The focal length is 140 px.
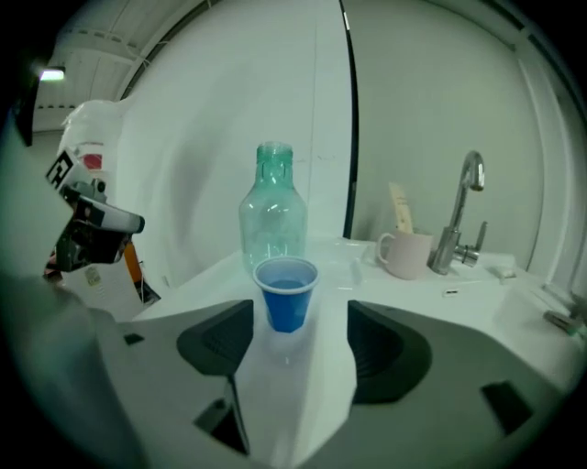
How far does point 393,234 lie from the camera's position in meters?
0.243

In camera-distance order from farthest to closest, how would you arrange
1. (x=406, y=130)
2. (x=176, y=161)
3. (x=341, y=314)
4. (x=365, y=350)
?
(x=176, y=161), (x=406, y=130), (x=341, y=314), (x=365, y=350)

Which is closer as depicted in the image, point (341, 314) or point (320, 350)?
point (320, 350)

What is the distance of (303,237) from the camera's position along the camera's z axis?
0.252 metres

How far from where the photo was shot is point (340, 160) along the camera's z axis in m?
0.298

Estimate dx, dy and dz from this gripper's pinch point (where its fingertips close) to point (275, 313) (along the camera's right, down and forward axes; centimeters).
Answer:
(-1.6, 3.6, 3.2)

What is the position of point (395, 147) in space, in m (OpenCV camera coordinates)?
(0.292, -0.252, 0.318)

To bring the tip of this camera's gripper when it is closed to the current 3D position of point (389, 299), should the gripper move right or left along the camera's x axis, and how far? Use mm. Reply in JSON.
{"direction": "right", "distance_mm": 170}

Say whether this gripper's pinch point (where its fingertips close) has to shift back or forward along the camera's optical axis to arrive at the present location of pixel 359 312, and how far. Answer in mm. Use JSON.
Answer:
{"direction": "back", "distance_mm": 34}

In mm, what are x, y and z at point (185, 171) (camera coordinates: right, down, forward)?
(-451, -250, 447)

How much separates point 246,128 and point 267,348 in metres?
0.505

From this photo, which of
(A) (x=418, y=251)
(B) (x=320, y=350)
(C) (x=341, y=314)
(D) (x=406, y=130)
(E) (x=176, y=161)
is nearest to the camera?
(B) (x=320, y=350)

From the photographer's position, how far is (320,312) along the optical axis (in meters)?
0.185

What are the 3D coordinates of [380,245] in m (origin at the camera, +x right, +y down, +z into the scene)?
(0.168, 0.026, 0.253)

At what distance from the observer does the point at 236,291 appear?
0.696 ft

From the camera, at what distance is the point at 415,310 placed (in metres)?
0.177

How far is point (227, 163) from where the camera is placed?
0.385 meters

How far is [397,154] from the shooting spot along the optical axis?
322 millimetres

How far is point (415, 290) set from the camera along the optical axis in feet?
0.687

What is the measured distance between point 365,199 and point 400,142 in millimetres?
211

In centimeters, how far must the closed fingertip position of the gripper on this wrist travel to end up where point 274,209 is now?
14.8

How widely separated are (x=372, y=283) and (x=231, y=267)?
0.282 meters

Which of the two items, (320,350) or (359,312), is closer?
(359,312)

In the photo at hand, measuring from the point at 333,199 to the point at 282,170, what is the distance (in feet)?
0.518

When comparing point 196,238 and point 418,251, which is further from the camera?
point 196,238

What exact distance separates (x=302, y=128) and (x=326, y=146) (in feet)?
0.261

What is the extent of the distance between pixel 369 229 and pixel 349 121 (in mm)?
304
